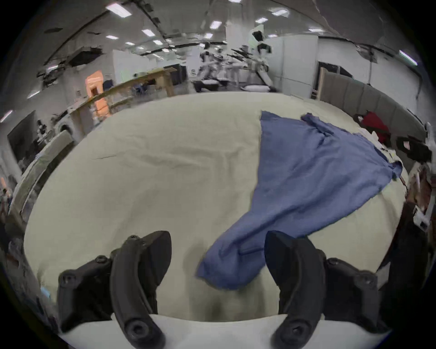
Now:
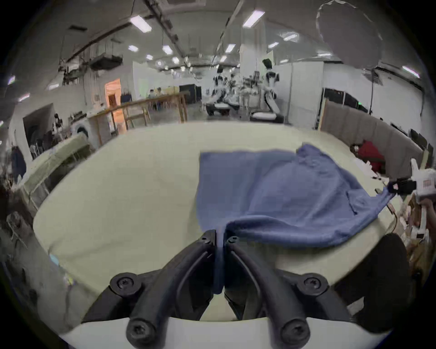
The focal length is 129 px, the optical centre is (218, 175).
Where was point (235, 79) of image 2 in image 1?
[222, 55]
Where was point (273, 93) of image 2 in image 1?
[265, 65]
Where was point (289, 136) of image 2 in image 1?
[296, 103]
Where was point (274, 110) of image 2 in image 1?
[267, 83]
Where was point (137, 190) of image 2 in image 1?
[120, 177]
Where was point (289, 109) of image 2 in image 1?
[282, 82]
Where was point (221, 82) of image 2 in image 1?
[208, 58]
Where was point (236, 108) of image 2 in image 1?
[224, 84]
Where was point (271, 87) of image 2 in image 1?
[263, 59]
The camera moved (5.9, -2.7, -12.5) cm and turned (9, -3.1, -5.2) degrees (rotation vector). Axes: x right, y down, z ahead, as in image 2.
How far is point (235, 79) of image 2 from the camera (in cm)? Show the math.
Match in image 1: (222, 55)
Lens distortion: too large to triangulate
Estimated depth ≈ 388.8 cm
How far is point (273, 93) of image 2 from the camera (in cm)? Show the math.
Match in image 1: (265, 65)
Lens distortion: too large to triangulate
Estimated depth ≈ 214.6 cm
